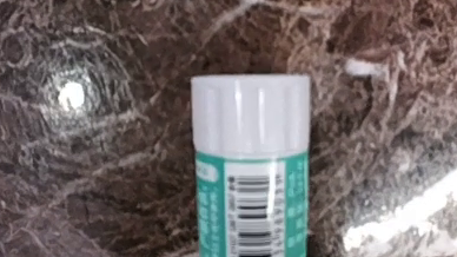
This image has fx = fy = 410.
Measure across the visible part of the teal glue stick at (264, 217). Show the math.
Real size ≈ 2.2 cm
Endpoints: (198, 217), (306, 217)
Size in pixels = 306 − 198 = 108 px
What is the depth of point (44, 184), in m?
0.093
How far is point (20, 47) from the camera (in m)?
0.092
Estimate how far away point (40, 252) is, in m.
0.093
